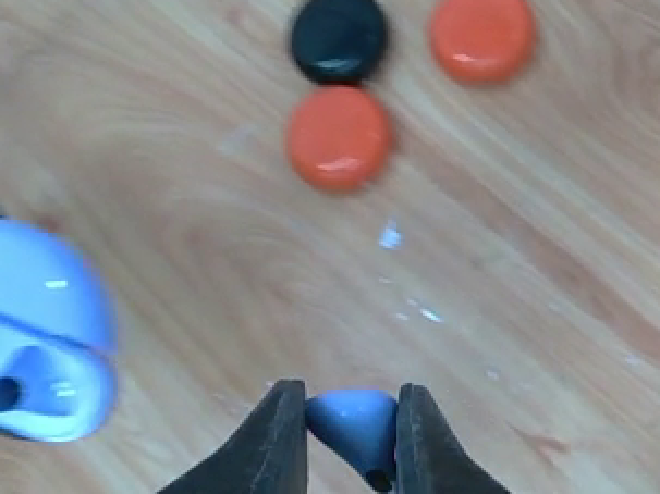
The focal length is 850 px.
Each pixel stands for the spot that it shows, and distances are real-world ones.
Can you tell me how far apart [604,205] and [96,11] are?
0.922 feet

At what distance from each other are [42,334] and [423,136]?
0.847ft

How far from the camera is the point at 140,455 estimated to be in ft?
1.29

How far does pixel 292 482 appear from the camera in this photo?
0.12 meters

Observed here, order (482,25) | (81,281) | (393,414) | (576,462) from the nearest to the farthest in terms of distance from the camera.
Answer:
(393,414), (81,281), (576,462), (482,25)

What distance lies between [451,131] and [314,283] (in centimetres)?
9.6

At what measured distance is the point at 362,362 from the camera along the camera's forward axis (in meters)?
0.38

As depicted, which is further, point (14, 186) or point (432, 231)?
point (14, 186)

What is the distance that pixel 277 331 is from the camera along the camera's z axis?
0.39m

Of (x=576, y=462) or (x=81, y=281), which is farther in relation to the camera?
(x=576, y=462)

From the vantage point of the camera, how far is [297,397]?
14.0 centimetres

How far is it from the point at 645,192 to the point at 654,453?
0.374ft

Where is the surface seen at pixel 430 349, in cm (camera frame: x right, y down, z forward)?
(4.5, 4.6, 37.4)

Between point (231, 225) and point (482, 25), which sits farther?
point (231, 225)

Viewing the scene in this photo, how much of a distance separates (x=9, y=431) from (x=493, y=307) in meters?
0.24

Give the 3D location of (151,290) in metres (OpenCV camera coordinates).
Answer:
(-0.085, 0.021, 0.414)

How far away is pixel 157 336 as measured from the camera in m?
0.41

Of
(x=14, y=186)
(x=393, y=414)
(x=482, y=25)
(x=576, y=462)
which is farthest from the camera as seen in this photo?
(x=14, y=186)

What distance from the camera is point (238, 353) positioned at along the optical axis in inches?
15.54

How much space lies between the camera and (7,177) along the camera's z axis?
0.45 metres

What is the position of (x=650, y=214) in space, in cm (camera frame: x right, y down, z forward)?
(14.1, -1.4, 36.5)

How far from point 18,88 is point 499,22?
0.25 m

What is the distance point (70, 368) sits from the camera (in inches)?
6.91
